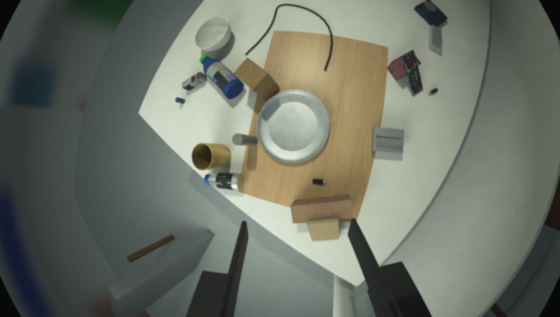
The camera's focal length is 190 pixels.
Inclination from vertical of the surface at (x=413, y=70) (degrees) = 51 deg
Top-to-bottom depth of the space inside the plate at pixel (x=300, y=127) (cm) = 1.3 centimetres
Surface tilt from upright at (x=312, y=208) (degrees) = 90 deg
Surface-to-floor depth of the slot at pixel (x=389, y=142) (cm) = 0.7 centimetres
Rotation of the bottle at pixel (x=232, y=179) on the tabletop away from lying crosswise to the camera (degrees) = 1 deg
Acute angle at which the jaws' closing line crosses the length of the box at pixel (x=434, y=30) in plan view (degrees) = 70 deg
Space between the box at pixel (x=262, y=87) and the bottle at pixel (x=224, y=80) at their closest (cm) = 0.8 centimetres
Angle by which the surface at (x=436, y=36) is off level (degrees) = 1 deg
